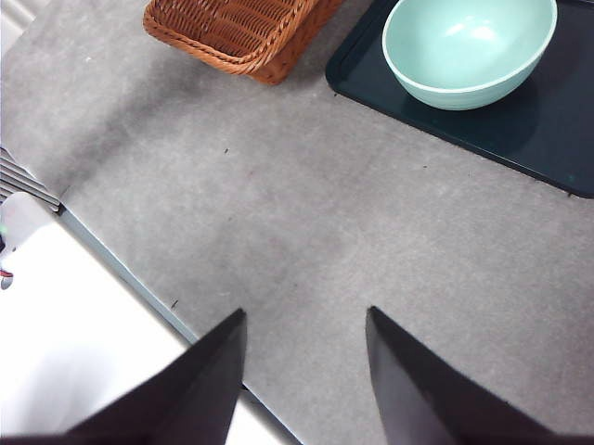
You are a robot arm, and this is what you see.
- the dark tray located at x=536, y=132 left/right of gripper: right
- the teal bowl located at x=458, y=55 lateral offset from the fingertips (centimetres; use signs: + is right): +13
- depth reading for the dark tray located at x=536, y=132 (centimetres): 32
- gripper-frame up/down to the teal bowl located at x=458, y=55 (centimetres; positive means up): +7
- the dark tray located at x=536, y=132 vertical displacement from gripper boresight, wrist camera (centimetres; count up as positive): +2
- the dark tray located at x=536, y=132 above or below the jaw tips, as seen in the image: above
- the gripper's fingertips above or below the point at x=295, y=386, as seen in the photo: above
